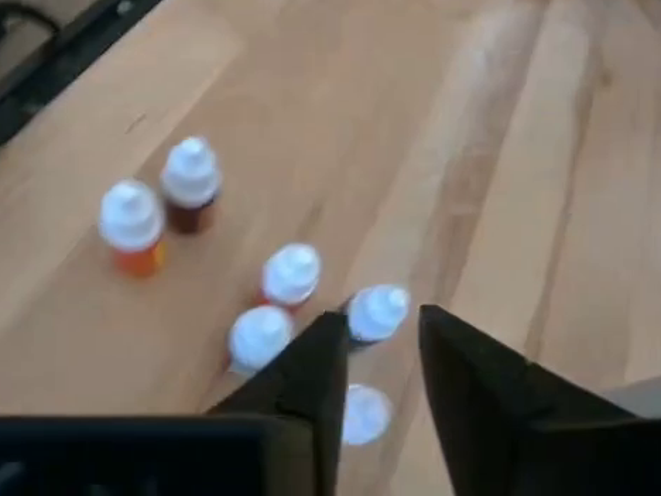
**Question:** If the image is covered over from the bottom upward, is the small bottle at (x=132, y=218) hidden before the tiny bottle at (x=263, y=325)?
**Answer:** no

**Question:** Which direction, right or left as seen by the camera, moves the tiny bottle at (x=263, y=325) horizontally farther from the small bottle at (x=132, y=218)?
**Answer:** right

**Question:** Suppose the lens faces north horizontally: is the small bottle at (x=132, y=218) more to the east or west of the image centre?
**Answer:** west

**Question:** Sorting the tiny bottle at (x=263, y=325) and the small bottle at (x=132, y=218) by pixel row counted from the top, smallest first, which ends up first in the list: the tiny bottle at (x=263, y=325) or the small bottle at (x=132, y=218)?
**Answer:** the small bottle

